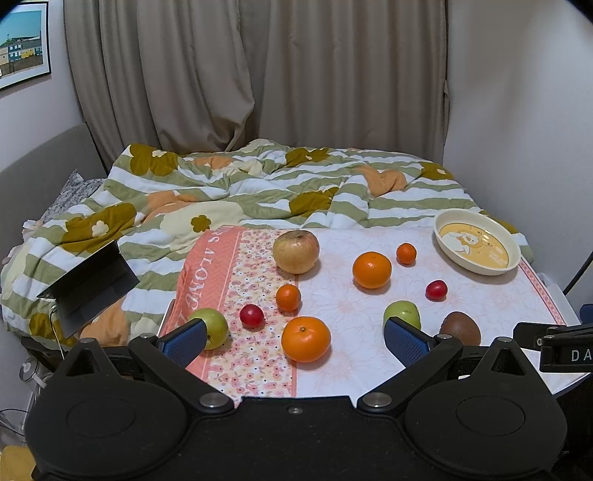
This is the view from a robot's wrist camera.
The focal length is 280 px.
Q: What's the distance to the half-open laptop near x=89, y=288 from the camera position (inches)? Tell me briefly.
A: 26.8 inches.
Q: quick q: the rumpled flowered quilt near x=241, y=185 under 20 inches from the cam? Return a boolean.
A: false
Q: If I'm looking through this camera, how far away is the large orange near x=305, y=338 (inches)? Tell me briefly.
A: About 12.1 inches.
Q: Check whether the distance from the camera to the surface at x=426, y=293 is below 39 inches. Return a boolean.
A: true
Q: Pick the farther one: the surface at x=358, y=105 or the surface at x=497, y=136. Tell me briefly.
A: The surface at x=358, y=105 is farther.
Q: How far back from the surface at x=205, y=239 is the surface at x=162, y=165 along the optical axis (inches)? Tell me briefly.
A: Looks like 21.2 inches.
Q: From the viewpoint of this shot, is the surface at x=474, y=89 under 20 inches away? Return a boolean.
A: false
